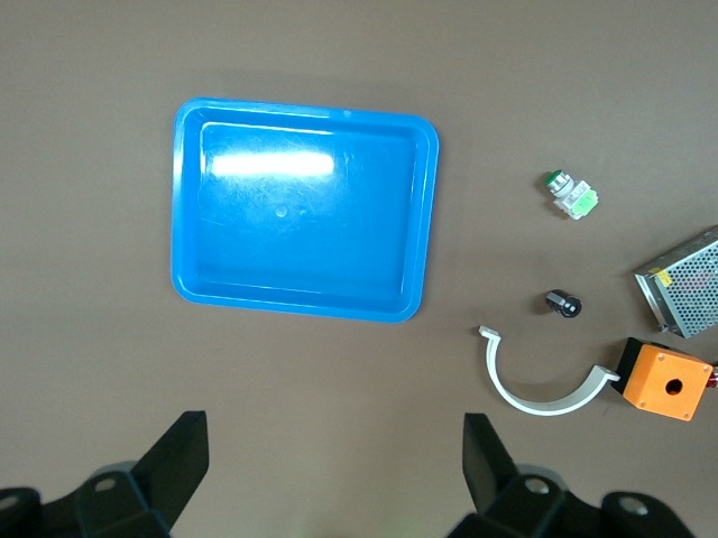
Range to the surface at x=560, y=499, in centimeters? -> 10.1 centimeters
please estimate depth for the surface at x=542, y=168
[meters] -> 0.561 meters
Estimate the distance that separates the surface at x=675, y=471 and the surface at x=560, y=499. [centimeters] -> 70.6 centimeters
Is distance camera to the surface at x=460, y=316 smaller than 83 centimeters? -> yes
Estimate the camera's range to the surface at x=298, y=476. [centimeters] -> 64.9 centimeters
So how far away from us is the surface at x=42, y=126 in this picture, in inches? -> 22.6 inches
